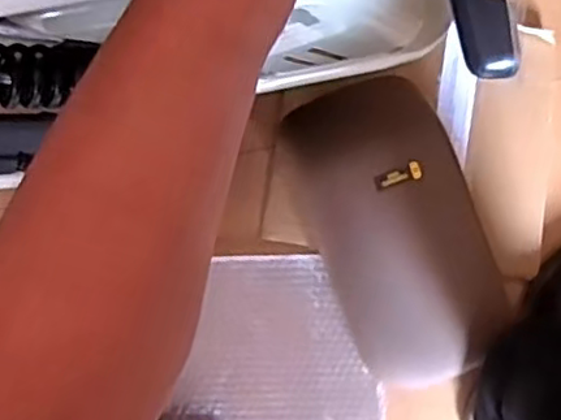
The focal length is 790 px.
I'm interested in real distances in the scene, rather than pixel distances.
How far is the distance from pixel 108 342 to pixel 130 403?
3.1 cm

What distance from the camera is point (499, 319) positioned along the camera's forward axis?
867mm

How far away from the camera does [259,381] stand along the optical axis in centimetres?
89.5

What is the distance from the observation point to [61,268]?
0.921ft

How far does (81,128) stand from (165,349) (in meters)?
0.10

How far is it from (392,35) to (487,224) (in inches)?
13.29

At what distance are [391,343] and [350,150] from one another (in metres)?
0.22

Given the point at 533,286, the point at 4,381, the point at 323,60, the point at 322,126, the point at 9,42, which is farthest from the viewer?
the point at 533,286

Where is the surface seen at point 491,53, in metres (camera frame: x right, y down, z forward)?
(0.116, -0.086, 0.440)

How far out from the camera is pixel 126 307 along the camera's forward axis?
297 millimetres

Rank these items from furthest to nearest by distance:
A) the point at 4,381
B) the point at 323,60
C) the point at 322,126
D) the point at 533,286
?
the point at 533,286, the point at 322,126, the point at 323,60, the point at 4,381

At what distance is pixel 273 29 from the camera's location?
0.990 feet

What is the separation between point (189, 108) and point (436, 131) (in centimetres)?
59.4

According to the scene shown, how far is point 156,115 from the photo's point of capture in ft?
0.93

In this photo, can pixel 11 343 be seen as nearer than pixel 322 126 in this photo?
Yes

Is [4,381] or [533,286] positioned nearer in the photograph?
[4,381]

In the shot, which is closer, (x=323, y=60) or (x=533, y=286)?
(x=323, y=60)

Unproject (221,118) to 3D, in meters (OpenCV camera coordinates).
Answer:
(-0.022, -0.034, 0.296)

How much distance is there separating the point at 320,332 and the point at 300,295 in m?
0.05

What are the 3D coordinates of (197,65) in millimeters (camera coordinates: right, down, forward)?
(-30, -52, 284)

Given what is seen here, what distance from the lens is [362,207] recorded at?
848 mm

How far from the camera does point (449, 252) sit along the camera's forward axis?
852mm

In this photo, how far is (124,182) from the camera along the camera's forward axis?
0.927 feet
